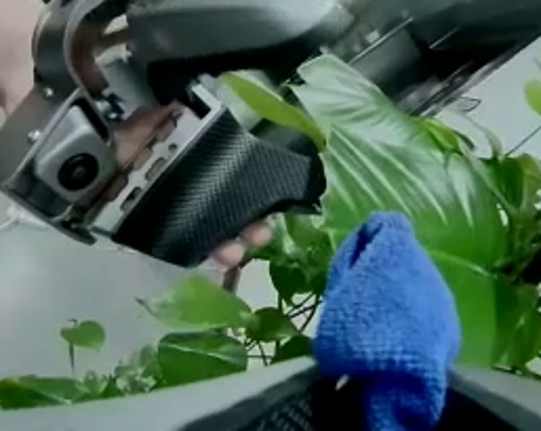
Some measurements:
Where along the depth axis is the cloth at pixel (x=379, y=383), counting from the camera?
The camera is 67 mm from the cloth at pixel (x=379, y=383).
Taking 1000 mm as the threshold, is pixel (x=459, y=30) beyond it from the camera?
Yes.
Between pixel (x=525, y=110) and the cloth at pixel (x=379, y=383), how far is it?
Straight line: 1471 mm.
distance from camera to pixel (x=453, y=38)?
Approximately 2932 mm.
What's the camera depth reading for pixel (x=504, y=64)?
Depth: 1505 mm.
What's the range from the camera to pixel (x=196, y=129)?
Approximately 185 mm.
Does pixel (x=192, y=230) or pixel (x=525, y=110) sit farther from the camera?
The farther one is pixel (x=525, y=110).
